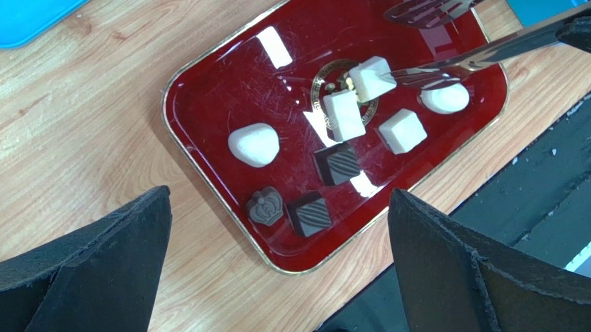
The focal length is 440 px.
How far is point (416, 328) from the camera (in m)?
0.115
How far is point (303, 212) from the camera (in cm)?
30.7
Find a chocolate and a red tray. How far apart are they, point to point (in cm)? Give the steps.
Chocolate: pixel (338, 169), depth ≈ 31.1 cm
Red tray: pixel (240, 87), depth ≈ 30.3 cm
Gap across the image ≈ 9.0 cm
Depth gap = 31.1 - 30.3 = 0.8 cm
Straight-line distance = √(gap across the image² + depth gap²) = √(9.0² + 0.8²) = 9.0 cm
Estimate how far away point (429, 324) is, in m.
0.106
